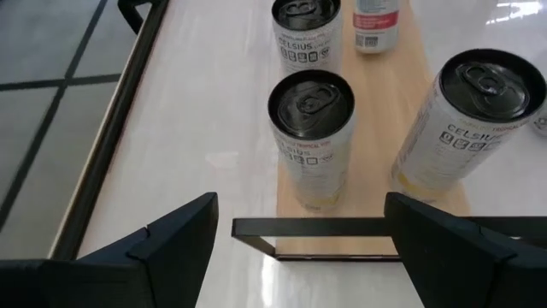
Checking: how far is the black-topped can at (312, 102) from my camera right now?
177 mm
Please tell me the depth of the dark-topped can at (306, 18) as seen from the camera.
209 mm
how wide the black-topped can at (312, 102) is?
50 mm
